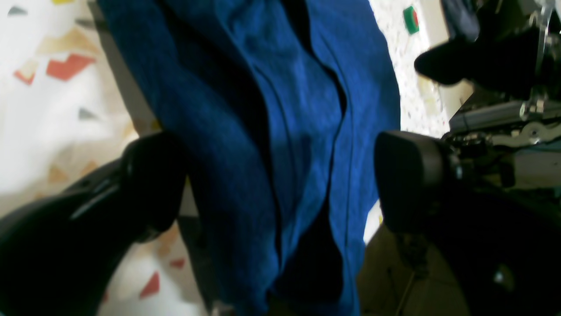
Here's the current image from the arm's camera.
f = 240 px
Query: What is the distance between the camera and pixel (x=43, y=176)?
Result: Roughly 7.9 centimetres.
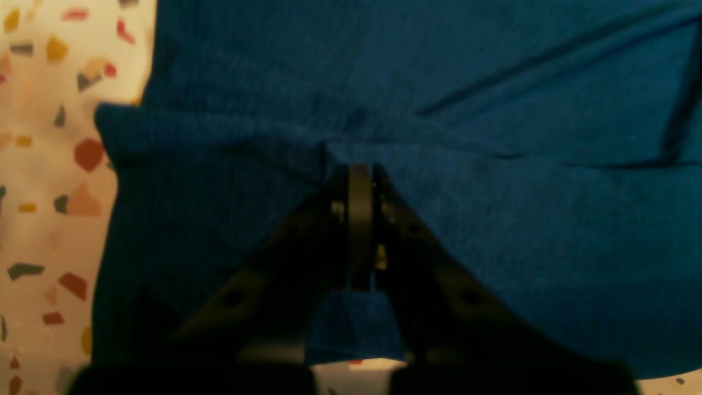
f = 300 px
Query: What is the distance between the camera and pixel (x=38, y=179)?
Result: Roughly 13.2 centimetres.
